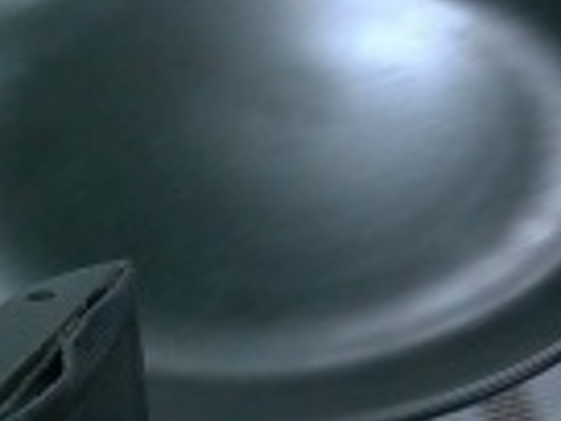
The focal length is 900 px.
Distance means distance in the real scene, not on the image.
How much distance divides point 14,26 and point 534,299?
6.42 inches

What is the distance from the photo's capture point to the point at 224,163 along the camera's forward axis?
0.230 metres

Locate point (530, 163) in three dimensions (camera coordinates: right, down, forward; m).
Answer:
(0.063, -0.012, 0.219)

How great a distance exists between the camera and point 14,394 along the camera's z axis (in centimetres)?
7.3

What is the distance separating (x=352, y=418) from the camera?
0.152 meters

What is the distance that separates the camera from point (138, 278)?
205 mm

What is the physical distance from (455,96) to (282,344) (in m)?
0.092

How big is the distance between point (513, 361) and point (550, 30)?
0.415 feet

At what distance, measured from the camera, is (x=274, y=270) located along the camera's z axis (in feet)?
0.669

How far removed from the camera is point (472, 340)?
17.5 cm

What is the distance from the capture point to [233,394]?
0.567 feet

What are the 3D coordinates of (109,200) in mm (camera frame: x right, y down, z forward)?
(-39, -2, 223)

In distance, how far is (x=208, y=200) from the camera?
8.72 inches

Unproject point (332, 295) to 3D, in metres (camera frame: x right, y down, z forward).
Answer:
(0.012, 0.019, 0.198)

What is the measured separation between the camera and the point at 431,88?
245 millimetres
